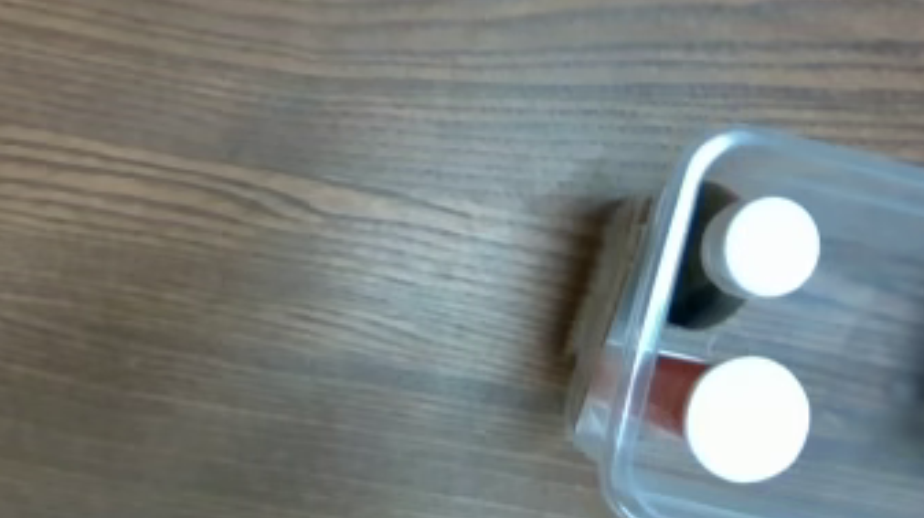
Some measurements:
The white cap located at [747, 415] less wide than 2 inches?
yep

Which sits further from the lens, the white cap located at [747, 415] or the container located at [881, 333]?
the container

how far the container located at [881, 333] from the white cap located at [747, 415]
about 192 millimeters

